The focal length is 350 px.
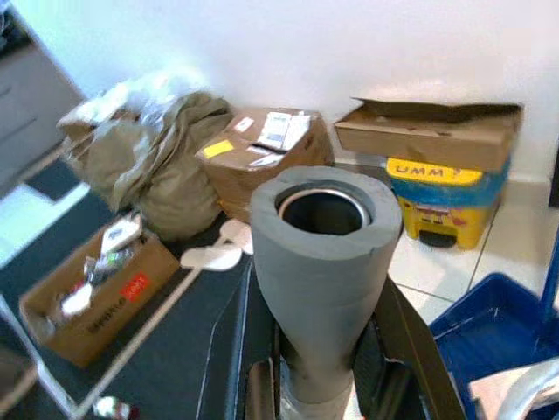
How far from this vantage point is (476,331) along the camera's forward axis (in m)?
0.816

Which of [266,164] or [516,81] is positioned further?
[266,164]

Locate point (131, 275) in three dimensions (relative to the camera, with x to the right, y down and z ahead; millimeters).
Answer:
(-501, 239, 1193)

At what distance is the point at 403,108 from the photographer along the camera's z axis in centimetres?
93.6

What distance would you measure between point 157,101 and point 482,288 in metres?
1.223

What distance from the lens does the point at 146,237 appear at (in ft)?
4.300

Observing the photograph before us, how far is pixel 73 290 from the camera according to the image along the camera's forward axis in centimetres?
123.2

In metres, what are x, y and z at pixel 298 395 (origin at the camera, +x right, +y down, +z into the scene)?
(0.005, 0.049, 0.090)

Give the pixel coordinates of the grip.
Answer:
[322, 231]

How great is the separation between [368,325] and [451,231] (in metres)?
0.981

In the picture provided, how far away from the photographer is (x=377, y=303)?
0.245ft

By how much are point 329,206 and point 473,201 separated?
887 millimetres

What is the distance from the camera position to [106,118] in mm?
1471

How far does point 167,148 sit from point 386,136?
73.6 centimetres

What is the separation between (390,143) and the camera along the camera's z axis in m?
0.896

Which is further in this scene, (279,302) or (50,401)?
(50,401)

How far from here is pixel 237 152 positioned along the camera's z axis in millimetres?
1204

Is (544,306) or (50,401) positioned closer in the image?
(544,306)
